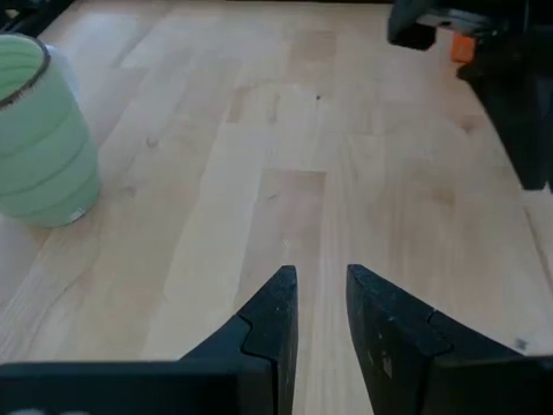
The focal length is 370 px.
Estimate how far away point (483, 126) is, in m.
0.311
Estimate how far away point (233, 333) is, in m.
0.066
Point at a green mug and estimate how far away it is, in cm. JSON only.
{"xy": [0, 131], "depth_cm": 18.5}
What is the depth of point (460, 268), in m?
0.232
